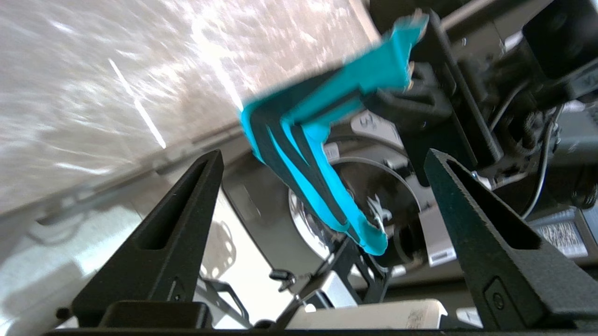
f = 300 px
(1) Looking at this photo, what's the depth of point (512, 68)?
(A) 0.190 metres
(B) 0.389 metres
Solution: A
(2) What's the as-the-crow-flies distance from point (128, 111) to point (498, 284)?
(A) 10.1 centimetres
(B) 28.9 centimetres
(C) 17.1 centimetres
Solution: B
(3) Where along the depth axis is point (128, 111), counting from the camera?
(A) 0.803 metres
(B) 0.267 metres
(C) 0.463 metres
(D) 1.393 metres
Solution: B
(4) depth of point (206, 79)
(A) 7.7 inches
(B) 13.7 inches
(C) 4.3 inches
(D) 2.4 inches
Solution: B
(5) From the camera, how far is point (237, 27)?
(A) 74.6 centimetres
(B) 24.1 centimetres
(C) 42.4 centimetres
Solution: C
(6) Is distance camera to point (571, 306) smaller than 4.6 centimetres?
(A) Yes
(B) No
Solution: B
